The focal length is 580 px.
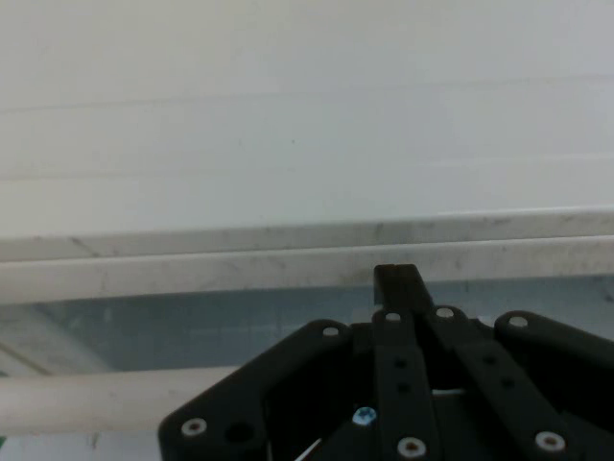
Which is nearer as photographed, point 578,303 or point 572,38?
point 572,38

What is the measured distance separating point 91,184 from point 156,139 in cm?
2.8

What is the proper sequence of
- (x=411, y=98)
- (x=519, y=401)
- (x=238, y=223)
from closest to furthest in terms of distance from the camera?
(x=519, y=401) < (x=238, y=223) < (x=411, y=98)

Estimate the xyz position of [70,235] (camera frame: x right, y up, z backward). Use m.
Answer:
(-0.074, -0.002, -0.182)

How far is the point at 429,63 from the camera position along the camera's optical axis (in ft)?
0.704

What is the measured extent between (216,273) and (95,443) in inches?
12.63

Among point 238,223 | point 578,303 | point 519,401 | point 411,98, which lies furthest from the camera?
point 578,303

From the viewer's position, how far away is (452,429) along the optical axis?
10.9cm

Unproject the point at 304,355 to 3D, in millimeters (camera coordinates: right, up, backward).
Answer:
(-1, -29, -131)

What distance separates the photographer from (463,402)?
116 millimetres

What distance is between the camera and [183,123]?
210 millimetres

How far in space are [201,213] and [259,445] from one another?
3.75 inches

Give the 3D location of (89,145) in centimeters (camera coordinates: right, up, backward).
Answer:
(-7.6, 2.9, -20.4)

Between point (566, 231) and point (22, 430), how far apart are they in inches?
7.40

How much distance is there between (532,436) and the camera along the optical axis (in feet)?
0.314

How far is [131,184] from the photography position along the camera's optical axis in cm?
18.9

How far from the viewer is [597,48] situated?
0.216 meters

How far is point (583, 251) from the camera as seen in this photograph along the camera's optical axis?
0.202 metres

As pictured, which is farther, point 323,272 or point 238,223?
point 323,272

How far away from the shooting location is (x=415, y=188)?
0.186m

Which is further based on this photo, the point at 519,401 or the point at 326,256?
the point at 326,256

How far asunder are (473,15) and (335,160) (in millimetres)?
90

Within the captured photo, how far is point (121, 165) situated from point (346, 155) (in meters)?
0.075
